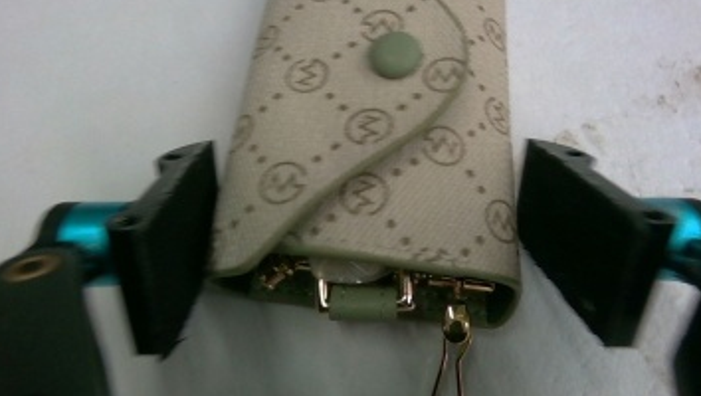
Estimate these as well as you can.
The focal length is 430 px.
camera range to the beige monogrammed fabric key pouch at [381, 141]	7.9cm
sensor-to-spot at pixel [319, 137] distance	8.1cm
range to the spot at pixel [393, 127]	8.0cm
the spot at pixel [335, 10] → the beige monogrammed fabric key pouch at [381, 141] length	2.9cm
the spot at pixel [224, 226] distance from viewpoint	7.6cm
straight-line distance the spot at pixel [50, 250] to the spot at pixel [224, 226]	2.6cm
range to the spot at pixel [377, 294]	8.6cm
